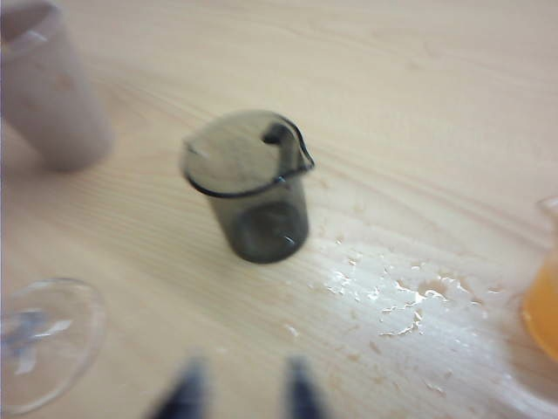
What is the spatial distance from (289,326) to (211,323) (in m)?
0.040

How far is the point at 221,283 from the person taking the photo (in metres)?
0.217

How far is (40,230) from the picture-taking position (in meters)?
0.263

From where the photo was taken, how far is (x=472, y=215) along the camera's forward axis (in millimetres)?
220

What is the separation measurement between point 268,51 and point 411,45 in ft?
0.403

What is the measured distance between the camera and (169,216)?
253 millimetres

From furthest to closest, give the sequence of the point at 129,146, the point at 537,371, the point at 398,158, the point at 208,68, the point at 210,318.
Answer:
the point at 208,68
the point at 129,146
the point at 398,158
the point at 210,318
the point at 537,371

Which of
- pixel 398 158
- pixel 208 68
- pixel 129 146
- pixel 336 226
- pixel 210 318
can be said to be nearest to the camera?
pixel 210 318

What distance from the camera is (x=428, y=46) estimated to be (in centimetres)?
32.6

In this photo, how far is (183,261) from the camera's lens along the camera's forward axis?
230mm

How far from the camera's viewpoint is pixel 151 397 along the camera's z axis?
18.5 centimetres

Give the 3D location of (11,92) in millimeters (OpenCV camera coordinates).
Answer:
(-158, -68, 231)

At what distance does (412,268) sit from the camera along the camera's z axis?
205 mm

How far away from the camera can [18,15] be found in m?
0.259

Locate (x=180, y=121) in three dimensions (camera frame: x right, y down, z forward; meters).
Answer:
(-0.081, -0.068, 0.313)

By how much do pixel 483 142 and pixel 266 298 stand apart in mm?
168

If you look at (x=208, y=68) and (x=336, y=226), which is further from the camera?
(x=208, y=68)

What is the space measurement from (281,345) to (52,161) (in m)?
0.214

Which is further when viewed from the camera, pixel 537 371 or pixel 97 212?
pixel 97 212

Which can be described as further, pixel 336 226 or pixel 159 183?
pixel 159 183

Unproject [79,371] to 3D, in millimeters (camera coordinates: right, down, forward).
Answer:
(-102, 81, 198)

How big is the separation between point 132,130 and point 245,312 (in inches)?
7.43

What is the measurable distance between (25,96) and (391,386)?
254 millimetres
